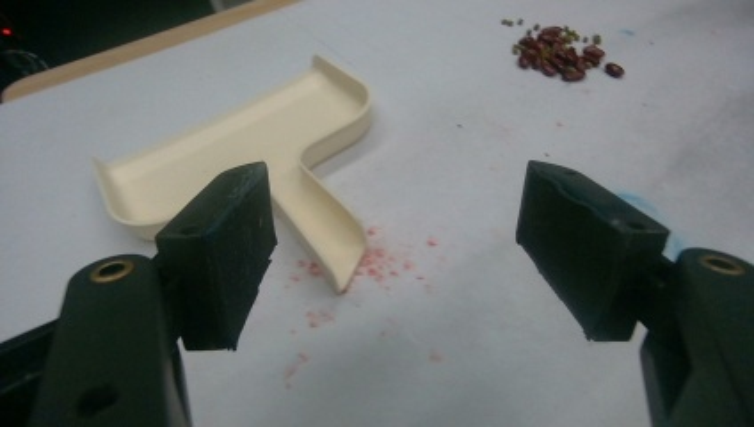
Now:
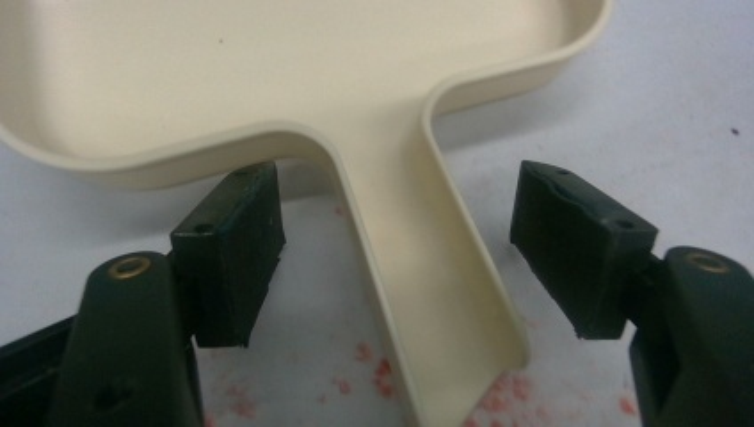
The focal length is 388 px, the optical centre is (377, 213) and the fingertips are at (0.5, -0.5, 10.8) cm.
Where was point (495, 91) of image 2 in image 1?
[335, 144]
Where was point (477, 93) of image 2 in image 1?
[328, 148]
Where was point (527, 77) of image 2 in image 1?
[347, 133]
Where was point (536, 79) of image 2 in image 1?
[356, 132]
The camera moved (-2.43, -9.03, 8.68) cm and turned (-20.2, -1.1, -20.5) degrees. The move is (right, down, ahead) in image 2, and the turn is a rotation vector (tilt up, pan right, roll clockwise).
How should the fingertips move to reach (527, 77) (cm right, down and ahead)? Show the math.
Same point in image 1: (347, 133)
Lens distortion: small
Without the rotation = (347, 133) rotated by (20.2, 1.1, 20.5) degrees = (412, -30)
Parallax in x = 412 - 527 = -115 px
Pixels from centre = 412 - 377 = 35 px
Depth = (focal length * move right - pixels from centre * move ahead) / parallax = (388 * (-2.43) - 35 * 8.68) / (-115) = (-942.84 - 303.8) / (-115) = -1246.64 / (-115) = 10.8 cm
Right of the camera = (x - centre x) * depth / focal length = (527 - 377) * 10.8 / 388 = 4.2 cm
Down from the camera = (y - centre y) * depth / focal length = (77 - 213) * 10.8 / 388 = -3.8 cm
Offset = (right, down, depth) - fingertips = (4.2, -3.8, 10.8) - (0.5, -0.5, 10.8) = (3.7, -3.3, 0.0) cm
Would the fingertips close on that exact spot? no
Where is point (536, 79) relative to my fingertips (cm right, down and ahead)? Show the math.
Same point in image 1: (356, 132)
Lens distortion: small
Without the rotation = (356, 132) rotated by (20.2, 1.1, 20.5) degrees = (422, -27)
Parallax in x = 422 - 536 = -114 px
Pixels from centre = 422 - 377 = 45 px
Depth = (focal length * move right - pixels from centre * move ahead) / parallax = (388 * (-2.43) - 45 * 8.68) / (-114) = (-942.84 - 390.6) / (-114) = -1333.44 / (-114) = 11.7 cm
Right of the camera = (x - centre x) * depth / focal length = (536 - 377) * 11.7 / 388 = 4.8 cm
Down from the camera = (y - centre y) * depth / focal length = (79 - 213) * 11.7 / 388 = -4.0 cm
Offset = (right, down, depth) - fingertips = (4.8, -4.0, 11.7) - (0.5, -0.5, 10.8) = (4.3, -3.5, 0.9) cm
Would the fingertips close on that exact spot? no
